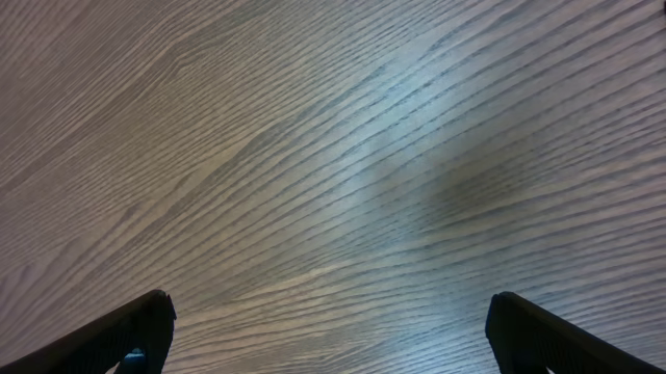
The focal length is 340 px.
Is the separation between the surface at x=92, y=216 and the camera under 10 centimeters?
A) Yes
B) No
B) No
Tell me the distance between the surface at x=311, y=153 and the surface at x=172, y=260.
A) 17.9 centimeters
B) 4.1 centimeters
C) 8.5 centimeters
A) 17.9 centimeters
Let me check the distance from the surface at x=418, y=254 to the surface at x=73, y=287.
A) 20.2 centimeters
B) 37.7 centimeters
B) 37.7 centimeters
The surface at x=418, y=254 is how far from the camera?
A) 25.1 centimeters
B) 85.0 centimeters
C) 156.4 centimeters
D) 46.2 centimeters
A) 25.1 centimeters
Report the depth value at the surface at x=172, y=260.
A) 32.3 centimeters
B) 18.1 centimeters
C) 57.7 centimeters
D) 10.1 centimeters
A) 32.3 centimeters
Quick one: depth of the surface at x=583, y=111?
A) 20.7 centimeters
B) 41.8 centimeters
C) 10.2 centimeters
A) 20.7 centimeters
